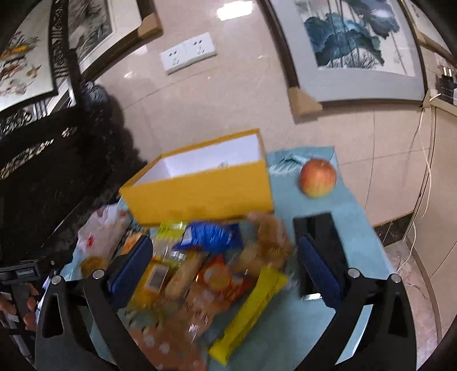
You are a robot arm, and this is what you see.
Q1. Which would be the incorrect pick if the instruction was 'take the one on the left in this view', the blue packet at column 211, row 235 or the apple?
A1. The apple.

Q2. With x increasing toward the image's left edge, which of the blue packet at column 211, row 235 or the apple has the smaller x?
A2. The apple.

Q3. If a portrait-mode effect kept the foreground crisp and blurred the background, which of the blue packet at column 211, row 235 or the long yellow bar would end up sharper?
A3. The long yellow bar.

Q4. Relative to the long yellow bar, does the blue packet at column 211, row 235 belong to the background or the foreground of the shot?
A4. The background.

